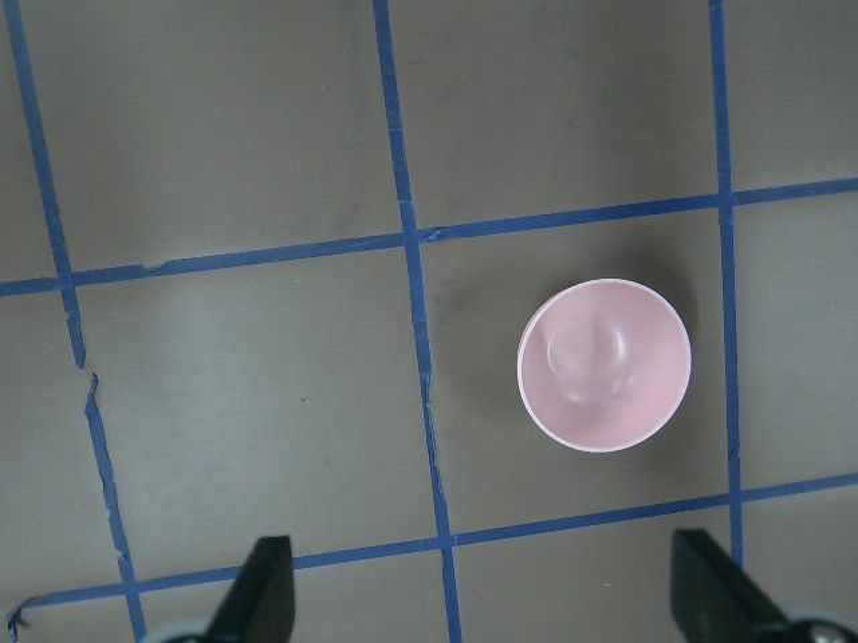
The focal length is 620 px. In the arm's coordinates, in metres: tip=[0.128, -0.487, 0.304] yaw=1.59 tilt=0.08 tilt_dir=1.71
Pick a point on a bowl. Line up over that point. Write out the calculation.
Bowl: at (603, 348)
Spot straight below the gripper: (418, 363)
Gap right in the image ≈ 0.140 m
Gap up in the image ≈ 0.006 m
Image right, in the arm's axes = (cos(yaw), sin(yaw)) = (cos(1.59), sin(1.59)) = (-0.019, 1.000)
Image up, in the arm's axes = (-sin(yaw), cos(yaw)) = (-1.000, -0.019)
Move = gap right × image right + gap up × image up = 0.140 × (-0.019, 1.000) + 0.006 × (-1.000, -0.019) = (-0.009, 0.140) m
Goal = tip + move = (0.128, -0.487) + (-0.009, 0.140) = (0.119, -0.347) m
Distance to move = √((-0.009)² + 0.140²) = 0.140 m
Lined up before the move (within 0.02 m)? 0.140 ≥ 0.02, so no
